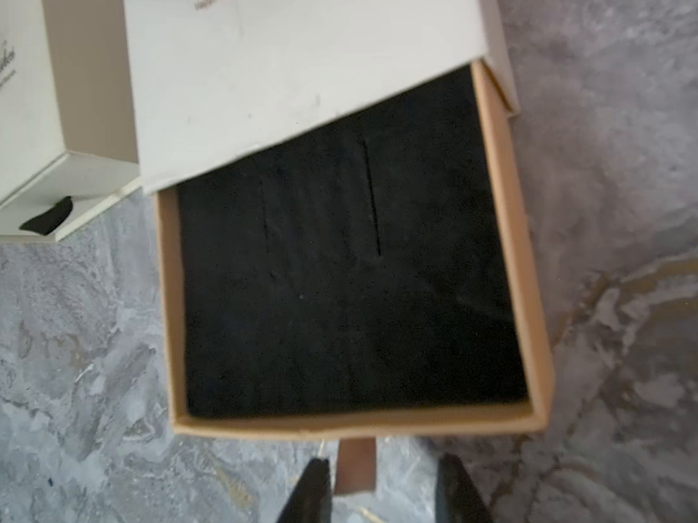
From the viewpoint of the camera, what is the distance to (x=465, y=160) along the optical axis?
0.271ft

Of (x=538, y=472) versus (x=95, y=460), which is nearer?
(x=538, y=472)

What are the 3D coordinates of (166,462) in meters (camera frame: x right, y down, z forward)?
(-0.066, 0.068, 0.166)

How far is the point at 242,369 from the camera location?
0.106 metres

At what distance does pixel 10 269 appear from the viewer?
228 millimetres

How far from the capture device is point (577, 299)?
0.093 m

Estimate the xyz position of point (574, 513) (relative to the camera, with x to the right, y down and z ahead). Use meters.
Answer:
(0.051, 0.053, 0.095)

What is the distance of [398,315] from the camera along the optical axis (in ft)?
0.292

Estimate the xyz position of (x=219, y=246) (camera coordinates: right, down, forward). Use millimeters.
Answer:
(-32, -4, 112)

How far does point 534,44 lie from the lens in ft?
0.319

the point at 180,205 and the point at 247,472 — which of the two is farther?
the point at 247,472

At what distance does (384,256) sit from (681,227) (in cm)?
6.2

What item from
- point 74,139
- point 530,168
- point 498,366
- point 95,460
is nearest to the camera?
point 498,366

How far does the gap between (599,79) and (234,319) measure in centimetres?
10.1

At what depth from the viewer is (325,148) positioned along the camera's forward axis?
100mm

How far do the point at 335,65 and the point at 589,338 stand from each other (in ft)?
0.255

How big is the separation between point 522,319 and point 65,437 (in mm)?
209

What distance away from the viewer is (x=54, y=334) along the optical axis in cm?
20.6

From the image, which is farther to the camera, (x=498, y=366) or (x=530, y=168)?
(x=530, y=168)

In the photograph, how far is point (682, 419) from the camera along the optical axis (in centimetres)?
8.3

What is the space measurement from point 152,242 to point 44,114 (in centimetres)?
5.1

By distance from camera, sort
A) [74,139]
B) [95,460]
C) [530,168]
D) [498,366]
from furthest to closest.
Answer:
[95,460] > [74,139] > [530,168] > [498,366]

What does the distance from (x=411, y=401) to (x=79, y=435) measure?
17.1cm
